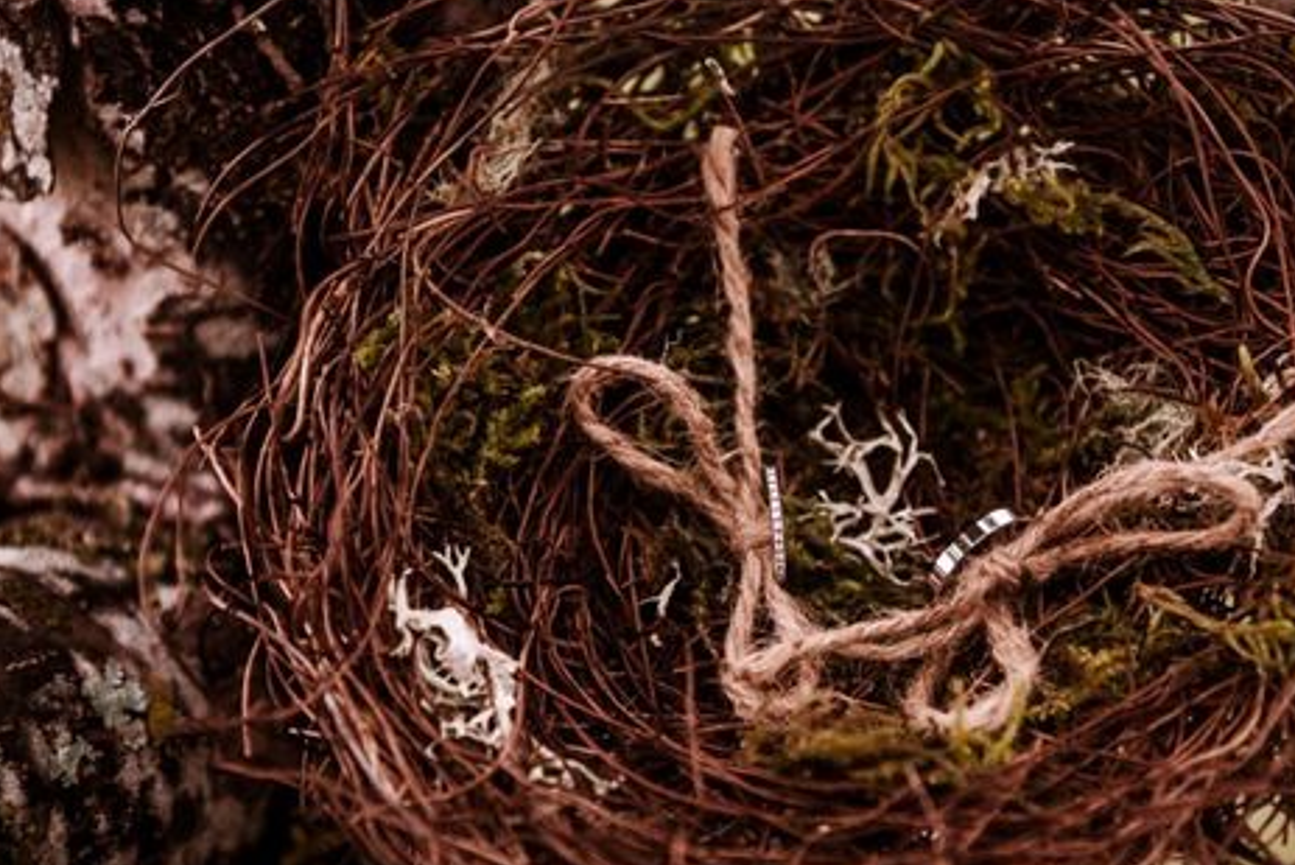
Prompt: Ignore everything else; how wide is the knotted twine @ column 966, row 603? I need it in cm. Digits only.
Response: 11.3

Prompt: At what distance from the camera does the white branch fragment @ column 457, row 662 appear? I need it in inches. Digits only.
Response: 13.3

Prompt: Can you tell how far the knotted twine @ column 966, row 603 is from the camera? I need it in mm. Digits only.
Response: 359

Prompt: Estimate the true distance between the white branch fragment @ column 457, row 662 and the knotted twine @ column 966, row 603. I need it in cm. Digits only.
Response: 8.3

